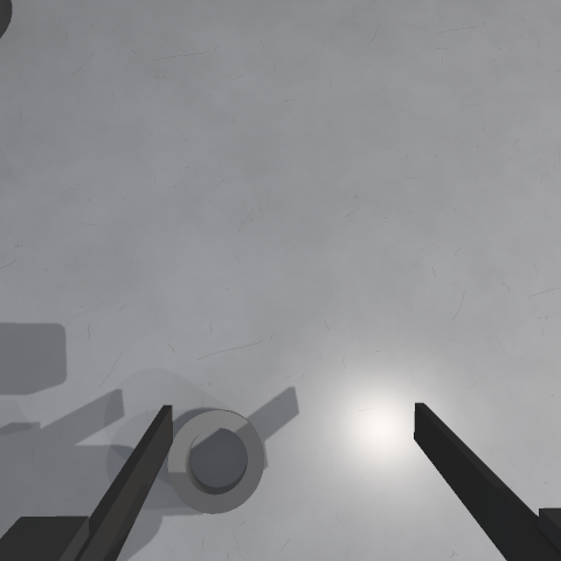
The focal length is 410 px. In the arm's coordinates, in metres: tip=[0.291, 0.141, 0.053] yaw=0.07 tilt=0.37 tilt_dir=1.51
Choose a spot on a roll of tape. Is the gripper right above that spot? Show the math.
Roll of tape: pixel (201, 491)
Spot straight below the gripper: (276, 413)
Gap right in the picture ≈ -0.040 m
Gap up in the picture ≈ -0.036 m
Picture right, in the arm's axes = (cos(yaw), sin(yaw)) = (cos(0.07), sin(0.07)) = (0.998, 0.070)
Picture up, in the arm's axes = (-sin(yaw), cos(yaw)) = (-0.070, 0.998)
Move = gap right × picture right + gap up × picture up = -0.040 × (0.998, 0.070) + (-0.036) × (-0.070, 0.998) = (-0.037, -0.039) m
Goal = tip + move = (0.291, 0.141) + (-0.037, -0.039) = (0.254, 0.102) m
Distance to move = √((-0.037)² + (-0.039)²) = 0.054 m
Lined up (within 0.02 m)? 0.054 ≥ 0.02, so no
